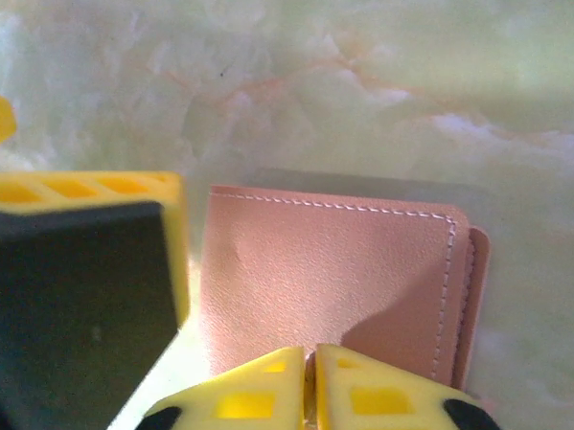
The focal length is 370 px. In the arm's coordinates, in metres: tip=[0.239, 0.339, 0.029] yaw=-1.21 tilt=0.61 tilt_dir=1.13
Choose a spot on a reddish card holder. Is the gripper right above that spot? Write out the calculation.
Reddish card holder: at (379, 278)
Where the gripper would land: (329, 347)
Error right in the picture ≈ 0.015 m
Error up in the picture ≈ 0.020 m
Picture right, in the arm's axes = (cos(yaw), sin(yaw)) = (cos(-1.21), sin(-1.21)) = (0.353, -0.936)
Picture up, in the arm's axes = (-sin(yaw), cos(yaw)) = (0.936, 0.353)
Move = error right * picture right + error up * picture up = 0.015 * (0.353, -0.936) + 0.020 * (0.936, 0.353) = (0.024, -0.007) m
Goal = tip + move = (0.239, 0.339) + (0.024, -0.007) = (0.263, 0.332) m
Length of the move = sqrt(0.024^2 + (-0.007)^2) = 0.025 m
Lined up (within 0.02 m)? 0.025 >= 0.02, so no
